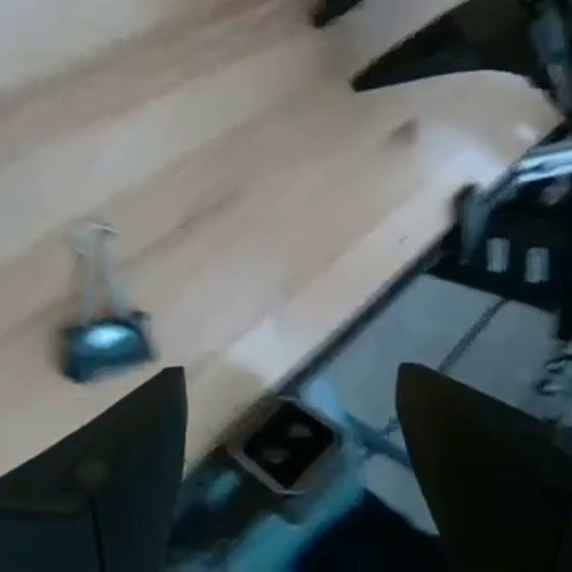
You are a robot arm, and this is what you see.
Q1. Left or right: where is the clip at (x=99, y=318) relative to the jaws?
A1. Left

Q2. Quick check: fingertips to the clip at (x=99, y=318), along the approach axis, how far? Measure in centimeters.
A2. Approximately 8.0 cm

